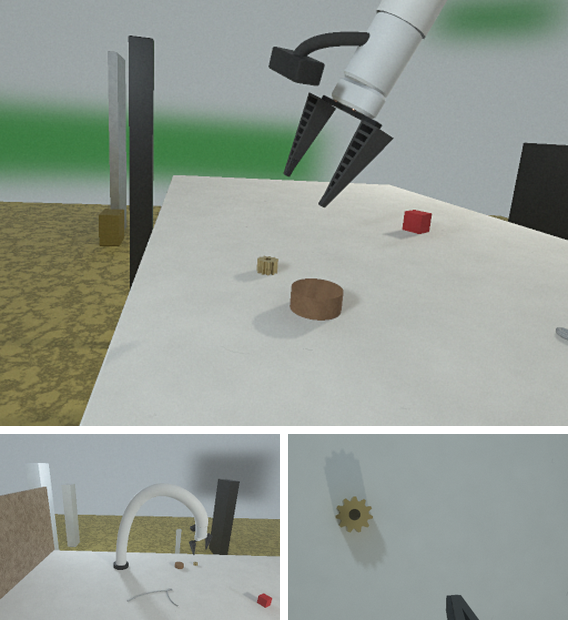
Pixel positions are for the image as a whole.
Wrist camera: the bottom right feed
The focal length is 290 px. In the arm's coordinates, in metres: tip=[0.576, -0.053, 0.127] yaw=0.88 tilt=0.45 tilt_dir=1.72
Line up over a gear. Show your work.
Gear: pixel (361, 513)
Where the gripper would land: (341, 564)
Offset right in the picture ≈ 0.014 m
Offset up in the picture ≈ 0.038 m
Picture right, in the arm's axes = (cos(yaw), sin(yaw)) = (cos(0.88), sin(0.88)) = (0.637, 0.771)
Picture up, in the arm's axes = (-sin(yaw), cos(yaw)) = (-0.771, 0.637)
Move = offset right * picture right + offset up * picture up = 0.014 * (0.637, 0.771) + 0.038 * (-0.771, 0.637) = (-0.020, 0.035) m
New position = tip + move = (0.576, -0.053) + (-0.020, 0.035) = (0.556, -0.018) m
Distance to move = sqrt((-0.020)^2 + 0.035^2) = 0.040 m
Lined up already (within 0.02 m)? 0.040 >= 0.02, so no
